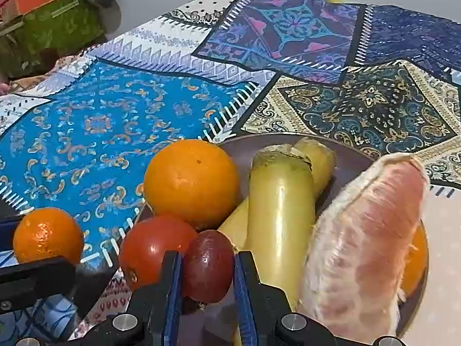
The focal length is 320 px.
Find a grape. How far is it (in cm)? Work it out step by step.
Pixel: (208, 265)
Edge pixels: (206, 304), (211, 230)
Size in pixels = √((211 − 206)² + (304 − 230)²) = 74 px
Real size ≈ 2.9 cm
Distance = focal length × real size ÷ size in pixels = 320 × 2.9 ÷ 74 = 12.5 cm
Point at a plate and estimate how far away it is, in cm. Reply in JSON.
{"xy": [362, 158], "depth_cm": 22.2}
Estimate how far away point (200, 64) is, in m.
0.393
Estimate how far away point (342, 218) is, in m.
0.123
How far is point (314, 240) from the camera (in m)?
0.128
